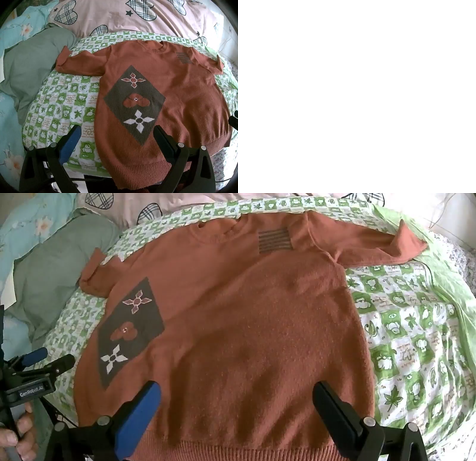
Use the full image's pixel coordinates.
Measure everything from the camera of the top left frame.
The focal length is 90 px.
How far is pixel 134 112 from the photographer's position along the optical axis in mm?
215

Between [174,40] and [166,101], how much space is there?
0.510m

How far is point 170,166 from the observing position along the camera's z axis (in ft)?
0.445

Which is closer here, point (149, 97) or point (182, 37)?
point (149, 97)

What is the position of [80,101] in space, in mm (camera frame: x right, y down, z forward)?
(-110, 3, 260)

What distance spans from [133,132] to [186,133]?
0.458 ft

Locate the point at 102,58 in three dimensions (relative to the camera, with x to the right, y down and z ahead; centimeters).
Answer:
(-5.9, -16.8, 34.3)

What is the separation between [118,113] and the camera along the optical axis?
217 millimetres

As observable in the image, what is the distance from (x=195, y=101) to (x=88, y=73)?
14.87 inches

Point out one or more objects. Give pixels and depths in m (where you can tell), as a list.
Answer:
- green-and-white checked cloth (59, 107): 0.256 m
- grey-green pillow (32, 59)
- teal floral sheet (15, 29)
- small rust-orange knit sweater (178, 95): 0.235 m

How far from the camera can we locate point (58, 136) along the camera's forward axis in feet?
0.658

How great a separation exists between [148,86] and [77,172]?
0.320 m

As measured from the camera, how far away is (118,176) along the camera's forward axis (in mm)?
136

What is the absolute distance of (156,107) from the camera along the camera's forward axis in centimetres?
22.0

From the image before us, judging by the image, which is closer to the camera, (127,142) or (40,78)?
(127,142)

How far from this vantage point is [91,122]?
220 mm

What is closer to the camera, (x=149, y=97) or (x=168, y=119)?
(x=168, y=119)

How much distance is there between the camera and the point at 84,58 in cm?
35.6
